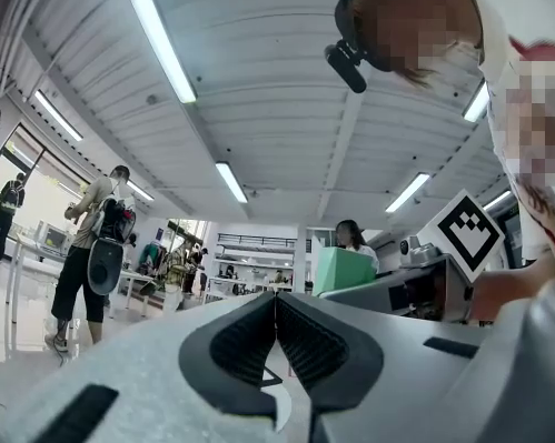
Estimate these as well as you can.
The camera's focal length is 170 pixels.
Of the two, pixel (x=327, y=131) and pixel (x=148, y=184), the farther is pixel (x=148, y=184).
The distance between the camera and pixel (x=254, y=76) comes out to 1.40m.
Looking through the camera, pixel (x=320, y=158) is about 2.51m away.
The distance between the lens and pixel (x=211, y=170) is 3.01m.
In camera coordinates, pixel (x=286, y=193) has a depth of 3.55m.
Pixel (x=379, y=252) appears at a camera distance of 5.33m.
Measured point to point, pixel (x=320, y=158) and pixel (x=327, y=131) are 0.53m apart.
